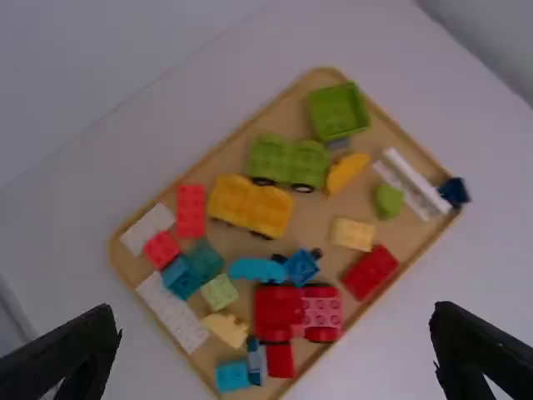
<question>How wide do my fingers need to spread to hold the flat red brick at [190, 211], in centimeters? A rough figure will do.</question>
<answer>Looks like 3 cm.</answer>
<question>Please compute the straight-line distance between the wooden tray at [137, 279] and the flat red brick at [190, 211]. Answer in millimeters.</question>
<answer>~100 mm</answer>
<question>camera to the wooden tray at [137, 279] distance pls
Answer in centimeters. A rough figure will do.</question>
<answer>The wooden tray at [137, 279] sits about 38 cm away.</answer>
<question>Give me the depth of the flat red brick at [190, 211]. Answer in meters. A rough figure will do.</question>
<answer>I'd say 0.39 m.</answer>
